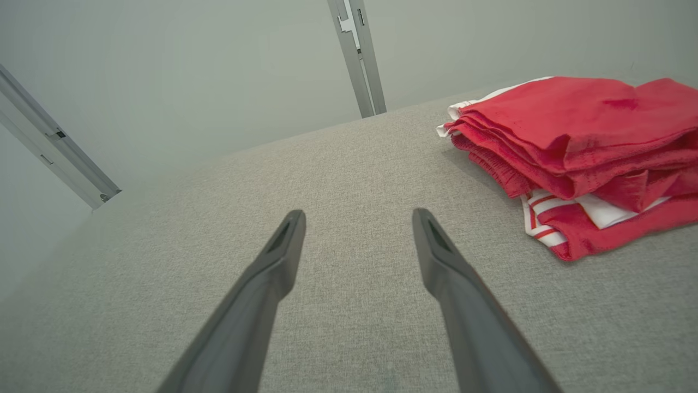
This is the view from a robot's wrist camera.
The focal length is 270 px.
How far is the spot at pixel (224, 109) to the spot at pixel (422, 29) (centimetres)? 58.6
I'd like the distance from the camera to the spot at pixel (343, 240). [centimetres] 25.1
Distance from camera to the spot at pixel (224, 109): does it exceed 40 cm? Yes.
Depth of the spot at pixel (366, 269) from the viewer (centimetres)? 22.3
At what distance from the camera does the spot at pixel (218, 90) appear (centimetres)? 76.4
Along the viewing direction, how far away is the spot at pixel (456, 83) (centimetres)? 70.6
